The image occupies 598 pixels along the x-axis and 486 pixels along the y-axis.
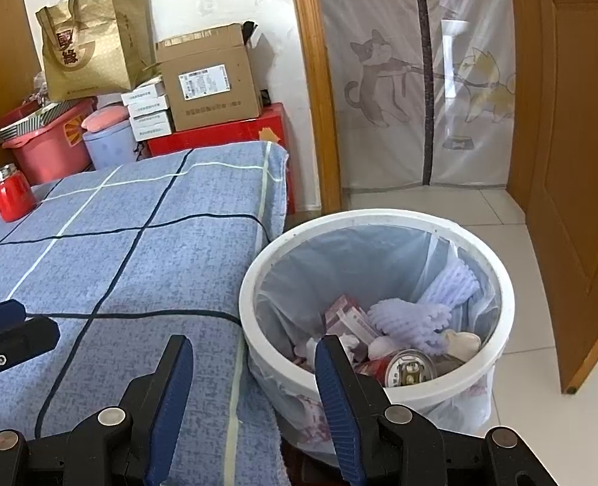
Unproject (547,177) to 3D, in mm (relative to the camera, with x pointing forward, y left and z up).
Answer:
(979, -813, 213)

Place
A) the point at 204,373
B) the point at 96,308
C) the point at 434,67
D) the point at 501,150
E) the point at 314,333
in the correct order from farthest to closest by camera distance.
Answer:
the point at 501,150 → the point at 434,67 → the point at 314,333 → the point at 96,308 → the point at 204,373

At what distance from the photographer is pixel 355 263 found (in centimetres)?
41.6

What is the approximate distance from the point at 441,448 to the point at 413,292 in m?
0.347

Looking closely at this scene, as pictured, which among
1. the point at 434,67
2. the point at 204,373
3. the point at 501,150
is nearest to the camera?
the point at 204,373

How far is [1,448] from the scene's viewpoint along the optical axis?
50 mm

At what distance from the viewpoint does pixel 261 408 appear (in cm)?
25.9

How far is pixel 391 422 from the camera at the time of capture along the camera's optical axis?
7.5 cm

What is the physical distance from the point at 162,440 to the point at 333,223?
1.122ft

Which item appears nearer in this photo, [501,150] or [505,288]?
[505,288]

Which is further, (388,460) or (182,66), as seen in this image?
(182,66)

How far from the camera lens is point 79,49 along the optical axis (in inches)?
29.54

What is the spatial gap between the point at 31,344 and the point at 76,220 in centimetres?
42.3

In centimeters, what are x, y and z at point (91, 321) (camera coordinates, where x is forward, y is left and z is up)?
(30.0, 19.3, -7.4)

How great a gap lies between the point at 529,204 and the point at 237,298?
1.290 metres

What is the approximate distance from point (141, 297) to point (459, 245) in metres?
0.318

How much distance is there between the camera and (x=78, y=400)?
0.732ft

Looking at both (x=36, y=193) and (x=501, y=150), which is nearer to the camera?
(x=36, y=193)

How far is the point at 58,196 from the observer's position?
59.6 cm

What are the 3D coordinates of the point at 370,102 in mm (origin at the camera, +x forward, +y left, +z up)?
(1326, -286, 534)

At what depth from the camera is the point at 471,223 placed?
128.5 cm

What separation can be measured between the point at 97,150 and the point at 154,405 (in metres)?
1.095

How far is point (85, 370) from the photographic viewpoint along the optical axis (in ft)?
0.813
